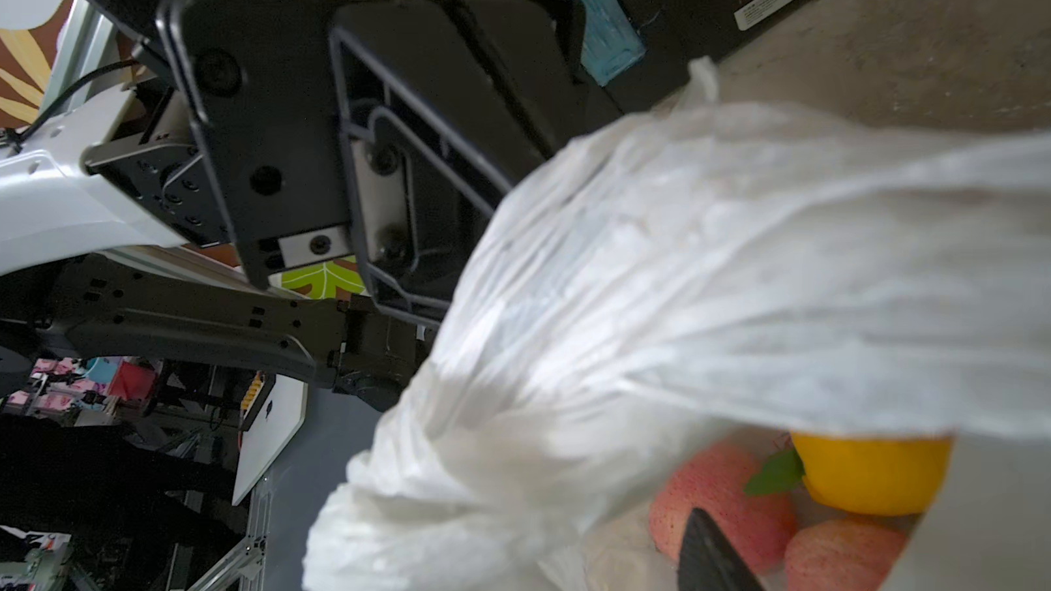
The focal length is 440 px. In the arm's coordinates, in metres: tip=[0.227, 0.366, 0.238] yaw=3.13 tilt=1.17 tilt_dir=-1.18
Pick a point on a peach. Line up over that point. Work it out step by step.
Peach: at (842, 554)
Where the gripper would land: (501, 549)
Offset right in the picture: about 0.036 m
Offset up in the picture: about 0.005 m
Picture right, in the arm's axes = (cos(yaw), sin(yaw)) = (cos(3.13), sin(3.13)) = (-1.000, 0.012)
Picture up, in the arm's axes = (-sin(yaw), cos(yaw)) = (-0.012, -1.000)
Move = offset right * picture right + offset up * picture up = 0.036 * (-1.000, 0.012) + 0.005 * (-0.012, -1.000) = (-0.036, -0.005) m
New position = tip + move = (0.227, 0.366) + (-0.036, -0.005) = (0.191, 0.361) m
Distance to move = sqrt((-0.036)^2 + (-0.005)^2) = 0.036 m
Lined up already (within 0.02 m)? 0.036 >= 0.02, so no
